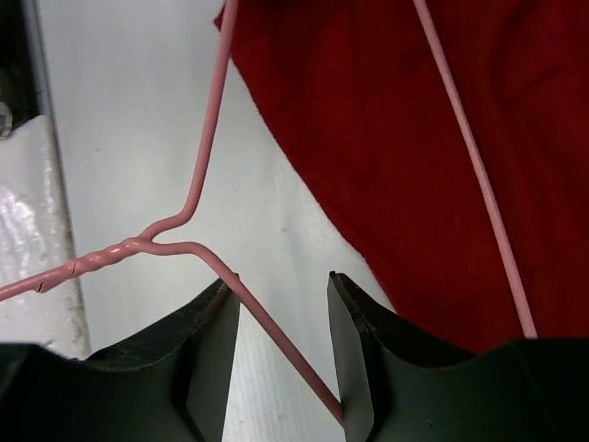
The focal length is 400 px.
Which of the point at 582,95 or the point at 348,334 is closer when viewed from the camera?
the point at 348,334

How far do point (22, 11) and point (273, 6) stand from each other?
0.776 feet

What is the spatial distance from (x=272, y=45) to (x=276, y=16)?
0.049ft

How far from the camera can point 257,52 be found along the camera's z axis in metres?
0.21

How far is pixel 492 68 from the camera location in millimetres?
154

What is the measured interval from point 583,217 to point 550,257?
18 mm

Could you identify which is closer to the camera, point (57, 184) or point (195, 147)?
point (195, 147)

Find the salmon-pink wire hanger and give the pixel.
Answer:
(202, 167)

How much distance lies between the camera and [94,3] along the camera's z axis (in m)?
0.27

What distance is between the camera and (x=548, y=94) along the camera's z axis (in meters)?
0.15

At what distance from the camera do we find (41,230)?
29.7 centimetres

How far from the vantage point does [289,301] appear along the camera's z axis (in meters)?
0.20

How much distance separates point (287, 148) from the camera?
0.20 metres

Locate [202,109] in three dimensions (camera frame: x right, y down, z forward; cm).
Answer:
(-5.4, -6.5, 22.8)

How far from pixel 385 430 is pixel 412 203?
0.12m

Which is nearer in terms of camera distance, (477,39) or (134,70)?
(477,39)

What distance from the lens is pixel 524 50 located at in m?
0.15

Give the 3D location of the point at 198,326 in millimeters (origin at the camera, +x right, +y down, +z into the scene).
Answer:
(-22, 24, 90)
